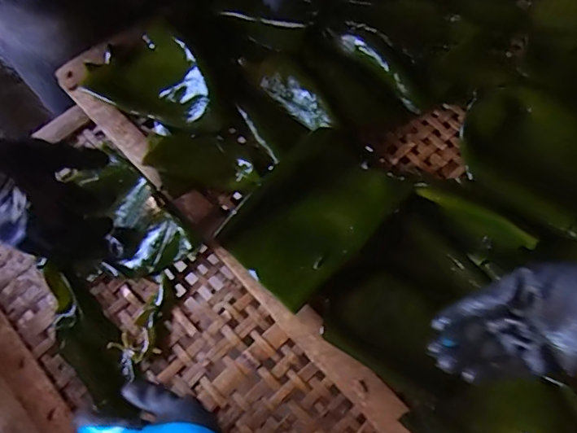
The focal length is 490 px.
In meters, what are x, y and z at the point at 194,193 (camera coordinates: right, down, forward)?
(-0.109, -0.027, 0.579)

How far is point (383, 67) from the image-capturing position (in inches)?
23.65

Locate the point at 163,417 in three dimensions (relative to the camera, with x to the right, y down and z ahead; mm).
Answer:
(-111, 180, 448)

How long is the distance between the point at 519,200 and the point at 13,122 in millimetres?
1527

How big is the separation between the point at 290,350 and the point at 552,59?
0.491 meters

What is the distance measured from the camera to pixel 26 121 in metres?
1.561

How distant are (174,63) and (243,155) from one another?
0.164 m

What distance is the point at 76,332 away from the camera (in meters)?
0.556

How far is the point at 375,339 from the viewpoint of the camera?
500mm

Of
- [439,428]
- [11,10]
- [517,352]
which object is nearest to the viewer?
[517,352]

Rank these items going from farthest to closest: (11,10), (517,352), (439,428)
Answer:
(11,10) > (439,428) > (517,352)

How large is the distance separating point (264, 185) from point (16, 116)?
1.298m

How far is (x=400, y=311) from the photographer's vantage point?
49.8cm

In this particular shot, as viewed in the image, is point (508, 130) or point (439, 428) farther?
point (508, 130)

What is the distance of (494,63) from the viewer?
61.3 cm

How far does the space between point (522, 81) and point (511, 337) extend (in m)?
0.348

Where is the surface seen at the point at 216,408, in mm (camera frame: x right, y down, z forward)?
(-76, 204, 530)

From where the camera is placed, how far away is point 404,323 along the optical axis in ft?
1.630

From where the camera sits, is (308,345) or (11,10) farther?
(11,10)

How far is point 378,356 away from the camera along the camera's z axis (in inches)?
19.52

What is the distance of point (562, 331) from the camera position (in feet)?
1.207

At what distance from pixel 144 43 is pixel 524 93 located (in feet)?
1.583
